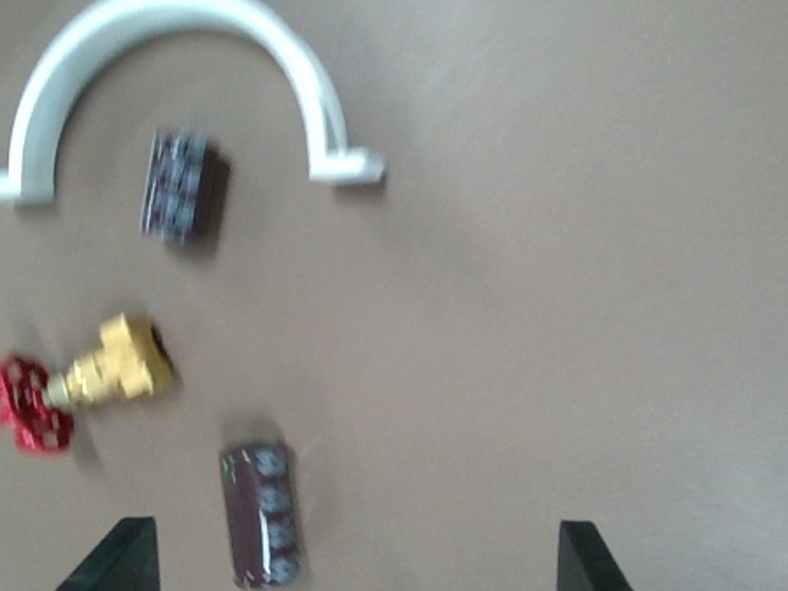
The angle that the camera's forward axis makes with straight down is 12 deg.
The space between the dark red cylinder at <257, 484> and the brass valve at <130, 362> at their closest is 1.6 in.
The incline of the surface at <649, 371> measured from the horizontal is 0 deg.
